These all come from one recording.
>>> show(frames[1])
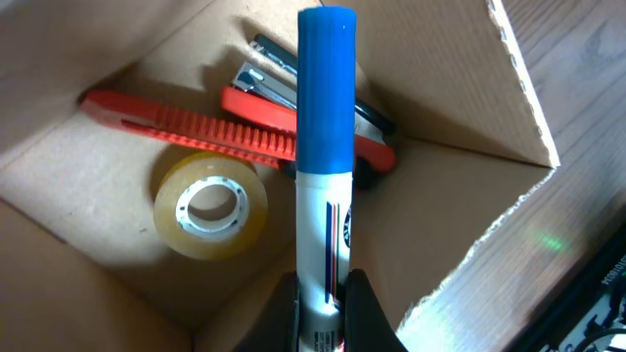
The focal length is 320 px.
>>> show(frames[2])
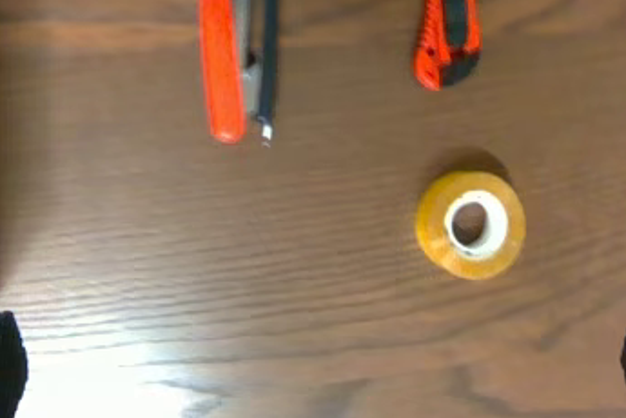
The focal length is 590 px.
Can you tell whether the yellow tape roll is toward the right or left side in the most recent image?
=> Right
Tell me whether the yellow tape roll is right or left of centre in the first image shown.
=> Left
